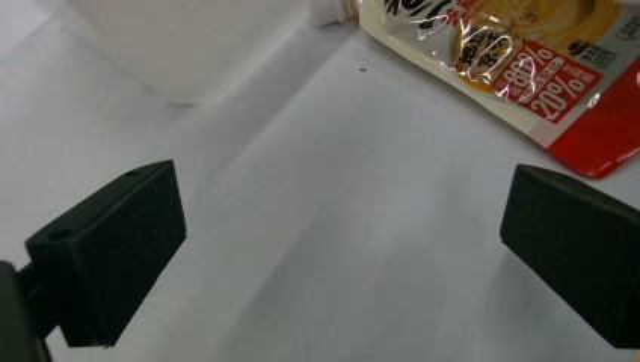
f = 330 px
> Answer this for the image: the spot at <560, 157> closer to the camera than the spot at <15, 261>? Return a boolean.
True
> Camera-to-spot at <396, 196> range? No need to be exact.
14 cm
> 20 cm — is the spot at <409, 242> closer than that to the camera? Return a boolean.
True
